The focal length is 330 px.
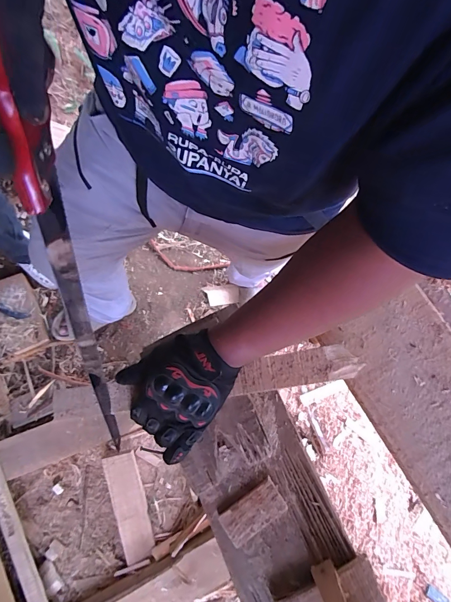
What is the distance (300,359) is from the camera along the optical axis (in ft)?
1.436

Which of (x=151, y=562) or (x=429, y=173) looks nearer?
(x=429, y=173)

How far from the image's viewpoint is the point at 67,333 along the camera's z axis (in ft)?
3.722

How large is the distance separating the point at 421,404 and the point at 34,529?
1.159 m

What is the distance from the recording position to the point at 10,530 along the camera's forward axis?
943 millimetres

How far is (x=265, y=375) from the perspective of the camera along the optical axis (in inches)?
17.15

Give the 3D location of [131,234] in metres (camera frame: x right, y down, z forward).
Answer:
(-0.177, -0.125, 0.623)

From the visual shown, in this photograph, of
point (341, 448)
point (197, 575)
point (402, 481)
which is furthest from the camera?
point (402, 481)

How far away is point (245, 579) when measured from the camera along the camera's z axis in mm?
414

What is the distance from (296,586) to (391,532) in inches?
34.91

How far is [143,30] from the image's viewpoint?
0.232 metres

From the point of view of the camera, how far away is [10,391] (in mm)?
1109

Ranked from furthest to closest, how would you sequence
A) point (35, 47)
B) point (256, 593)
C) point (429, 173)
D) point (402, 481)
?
point (402, 481) → point (256, 593) → point (35, 47) → point (429, 173)

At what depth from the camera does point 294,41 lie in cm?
17.2

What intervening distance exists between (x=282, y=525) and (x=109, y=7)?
0.542 m

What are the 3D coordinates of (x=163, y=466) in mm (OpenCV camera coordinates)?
(-203, 539, 1079)

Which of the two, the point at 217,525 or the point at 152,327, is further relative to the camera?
the point at 152,327

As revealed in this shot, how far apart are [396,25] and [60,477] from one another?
1.290 meters

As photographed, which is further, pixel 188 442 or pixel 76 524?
pixel 76 524

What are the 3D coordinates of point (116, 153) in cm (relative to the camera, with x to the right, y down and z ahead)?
(-16.8, -22.7, 51.2)

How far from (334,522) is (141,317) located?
0.939m

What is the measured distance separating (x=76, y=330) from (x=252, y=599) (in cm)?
95.9

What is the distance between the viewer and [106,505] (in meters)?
1.026
